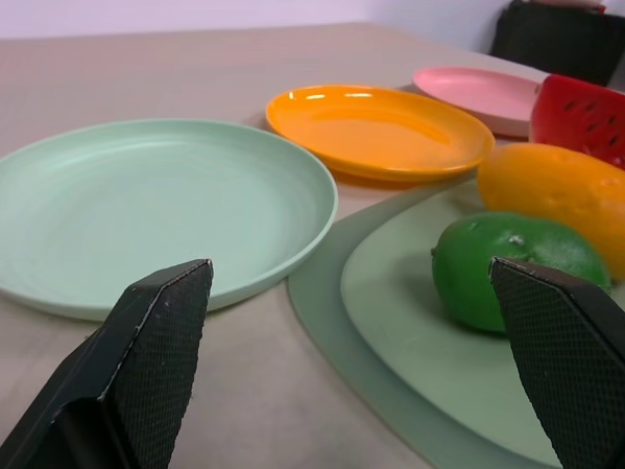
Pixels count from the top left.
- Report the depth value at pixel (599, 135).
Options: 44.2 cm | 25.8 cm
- 25.8 cm
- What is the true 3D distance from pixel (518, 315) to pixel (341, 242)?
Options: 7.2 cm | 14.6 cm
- 14.6 cm
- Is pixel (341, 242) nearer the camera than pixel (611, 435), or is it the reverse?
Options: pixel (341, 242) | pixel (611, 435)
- pixel (611, 435)
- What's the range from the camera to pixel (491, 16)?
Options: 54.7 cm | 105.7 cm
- 105.7 cm
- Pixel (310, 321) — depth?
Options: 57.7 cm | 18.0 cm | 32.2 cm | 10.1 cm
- 18.0 cm
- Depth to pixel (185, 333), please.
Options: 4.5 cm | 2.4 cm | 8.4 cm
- 8.4 cm
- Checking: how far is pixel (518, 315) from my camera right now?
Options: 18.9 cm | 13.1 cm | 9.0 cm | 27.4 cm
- 9.0 cm
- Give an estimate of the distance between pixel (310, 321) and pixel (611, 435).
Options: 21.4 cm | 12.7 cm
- 12.7 cm
